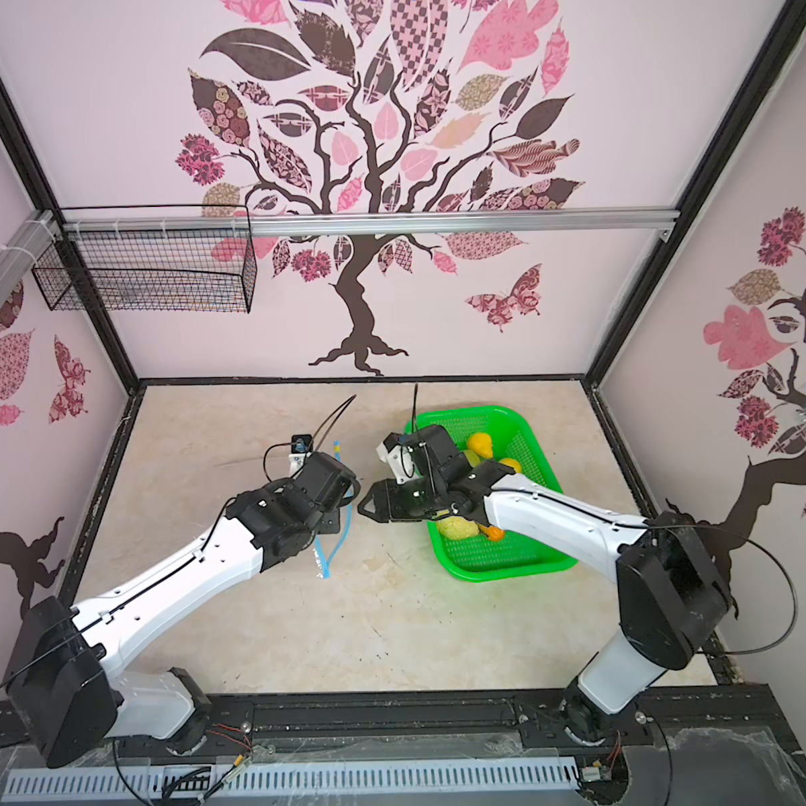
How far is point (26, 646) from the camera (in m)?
0.43
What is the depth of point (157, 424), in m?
1.16
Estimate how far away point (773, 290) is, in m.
0.76
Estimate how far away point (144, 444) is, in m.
1.13
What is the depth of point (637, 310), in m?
1.08
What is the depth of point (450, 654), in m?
0.83
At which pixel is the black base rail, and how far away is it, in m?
(741, 755), 0.729 m
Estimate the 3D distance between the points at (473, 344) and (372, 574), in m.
0.62
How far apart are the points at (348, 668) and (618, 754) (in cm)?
42.2
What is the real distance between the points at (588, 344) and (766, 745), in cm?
84.4
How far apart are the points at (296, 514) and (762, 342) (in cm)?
79.1
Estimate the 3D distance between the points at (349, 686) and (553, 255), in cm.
93.7
